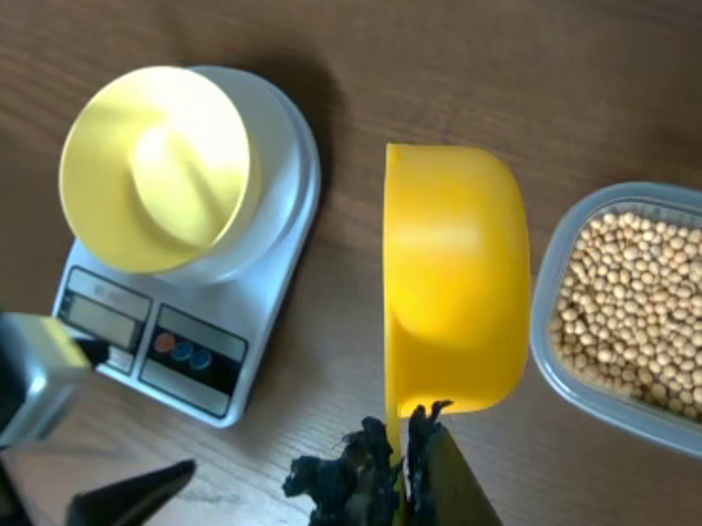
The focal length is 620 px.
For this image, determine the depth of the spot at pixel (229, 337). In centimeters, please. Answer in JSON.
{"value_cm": 39.6}
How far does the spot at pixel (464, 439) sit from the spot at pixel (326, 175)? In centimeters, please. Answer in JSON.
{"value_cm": 19.2}
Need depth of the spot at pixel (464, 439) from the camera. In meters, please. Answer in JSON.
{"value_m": 0.375}
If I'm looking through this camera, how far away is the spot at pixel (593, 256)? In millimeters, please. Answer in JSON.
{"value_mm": 318}
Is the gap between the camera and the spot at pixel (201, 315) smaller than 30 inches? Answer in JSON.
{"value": true}
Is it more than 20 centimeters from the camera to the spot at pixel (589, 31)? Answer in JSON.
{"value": true}
